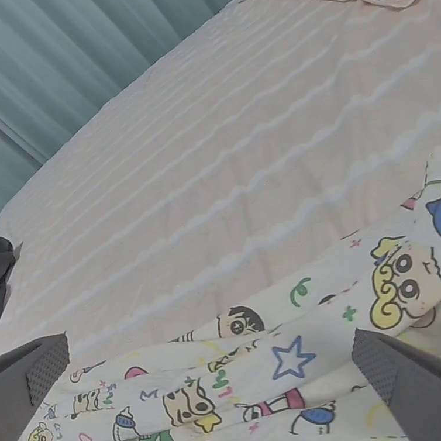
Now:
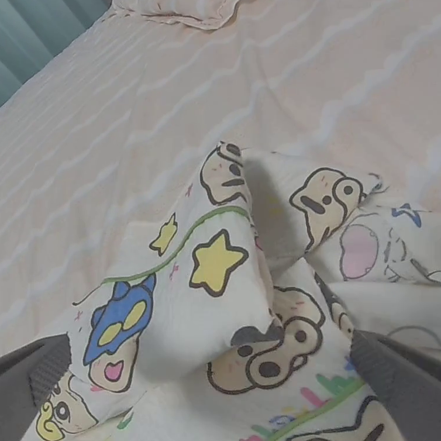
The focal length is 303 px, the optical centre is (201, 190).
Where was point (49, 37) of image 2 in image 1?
[178, 21]
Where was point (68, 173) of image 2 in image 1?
[269, 134]
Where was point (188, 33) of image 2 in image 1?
[371, 10]
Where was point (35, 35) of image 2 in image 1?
[165, 19]
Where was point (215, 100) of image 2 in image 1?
[440, 71]
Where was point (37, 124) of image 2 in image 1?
[197, 93]
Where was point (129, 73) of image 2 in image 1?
[312, 45]
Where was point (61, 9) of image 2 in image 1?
out of view
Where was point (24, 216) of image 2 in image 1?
[217, 174]
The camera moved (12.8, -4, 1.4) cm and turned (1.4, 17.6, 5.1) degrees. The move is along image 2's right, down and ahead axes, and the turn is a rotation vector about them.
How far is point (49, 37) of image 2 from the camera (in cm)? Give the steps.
In image 1: (178, 21)
Lens distortion: too large to triangulate
Estimated depth ≈ 126.8 cm
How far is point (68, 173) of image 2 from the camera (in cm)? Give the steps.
In image 1: (269, 134)
Lens distortion: too large to triangulate
Estimated depth ≈ 35.3 cm
